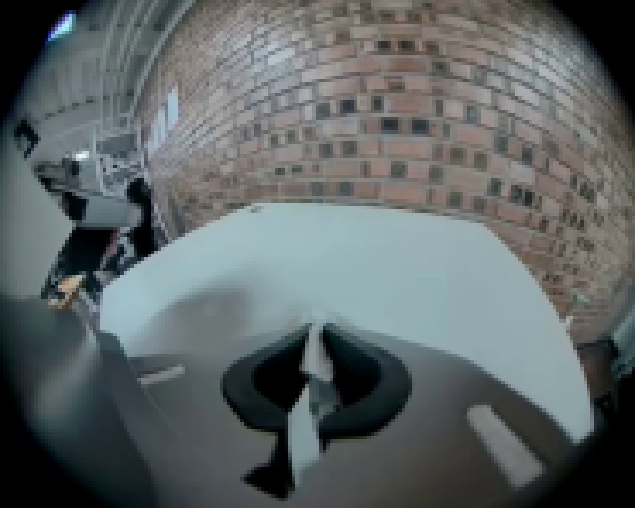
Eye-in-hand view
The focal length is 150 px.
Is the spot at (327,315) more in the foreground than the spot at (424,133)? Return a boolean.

True

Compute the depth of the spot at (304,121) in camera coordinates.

0.375 m.

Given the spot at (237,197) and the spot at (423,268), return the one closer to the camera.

The spot at (423,268).

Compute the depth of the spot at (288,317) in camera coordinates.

0.138 m.

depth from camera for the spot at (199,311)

0.138 m.

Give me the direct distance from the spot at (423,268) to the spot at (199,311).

0.282 m.

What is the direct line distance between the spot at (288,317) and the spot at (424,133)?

0.489 m.

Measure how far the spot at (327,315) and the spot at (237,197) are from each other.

0.731 m.

